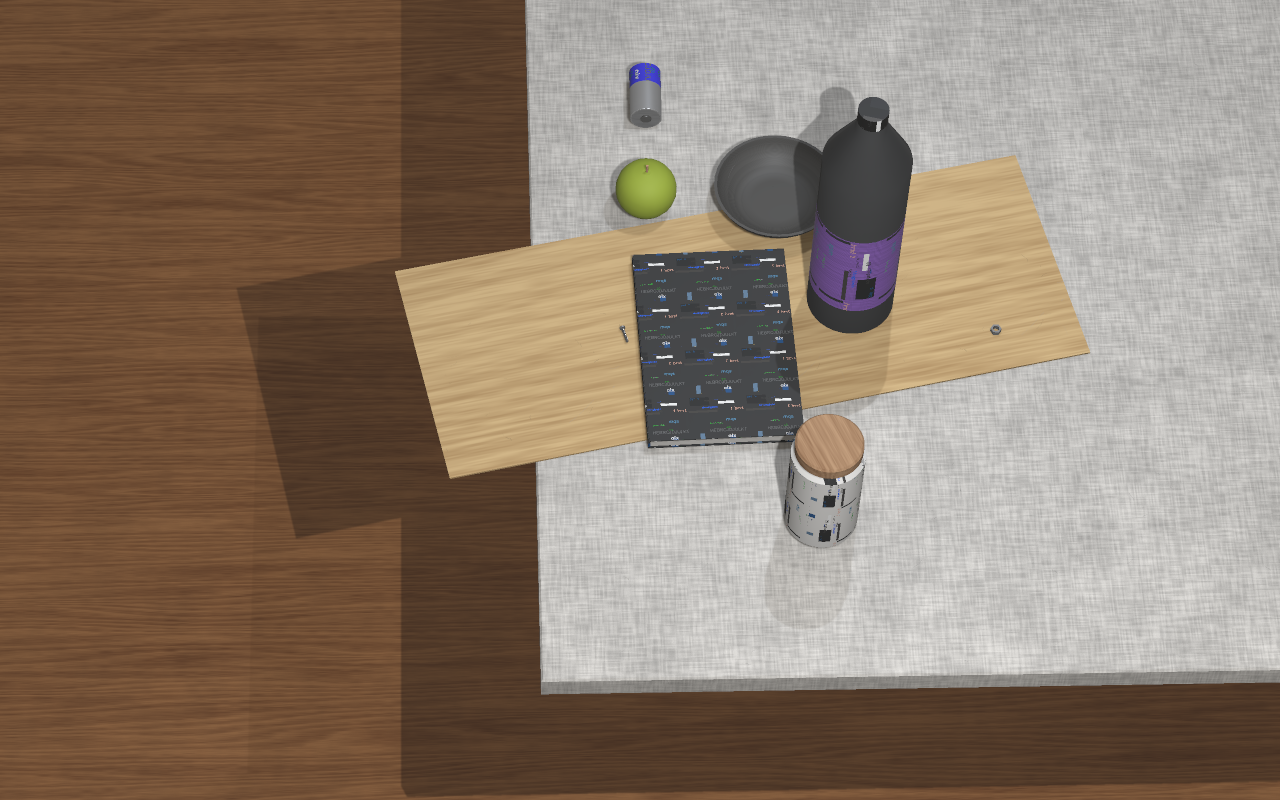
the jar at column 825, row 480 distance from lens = 3.67 m
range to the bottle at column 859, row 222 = 3.75 m
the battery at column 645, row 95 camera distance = 4.03 m
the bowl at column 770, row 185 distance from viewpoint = 4.01 m
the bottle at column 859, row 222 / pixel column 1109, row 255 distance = 0.35 m
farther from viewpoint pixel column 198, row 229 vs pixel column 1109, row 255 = pixel column 198, row 229
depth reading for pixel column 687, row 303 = 3.91 m
